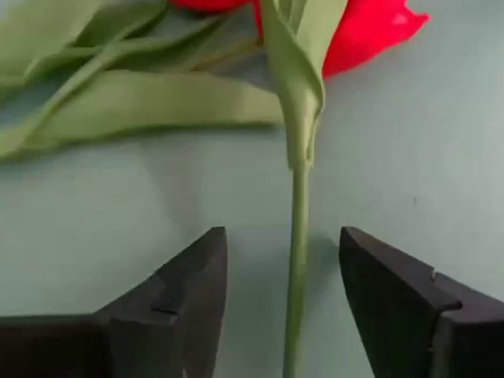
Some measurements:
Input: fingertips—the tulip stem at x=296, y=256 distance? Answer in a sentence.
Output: From the fingertips, the distance to the tulip stem at x=296, y=256 comes to 0.7 cm.
